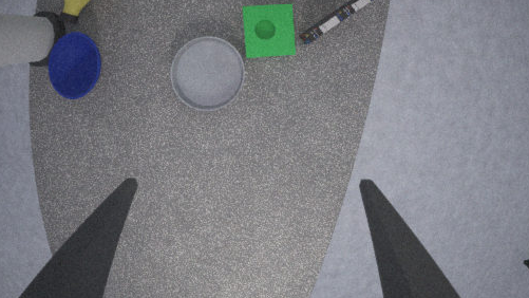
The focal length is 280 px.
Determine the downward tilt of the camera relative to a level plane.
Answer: 72°
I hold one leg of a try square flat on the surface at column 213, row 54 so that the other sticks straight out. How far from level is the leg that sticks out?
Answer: 90°
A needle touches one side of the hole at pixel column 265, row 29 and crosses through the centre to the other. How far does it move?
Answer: 1 inch
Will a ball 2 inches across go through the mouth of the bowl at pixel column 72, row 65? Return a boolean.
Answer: true
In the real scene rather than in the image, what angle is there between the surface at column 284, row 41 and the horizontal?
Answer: 0°
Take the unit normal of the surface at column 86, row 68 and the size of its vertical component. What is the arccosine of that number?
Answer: 0°
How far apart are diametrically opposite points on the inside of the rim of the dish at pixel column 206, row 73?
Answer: 4 inches
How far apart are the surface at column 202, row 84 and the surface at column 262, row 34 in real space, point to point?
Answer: 4 inches
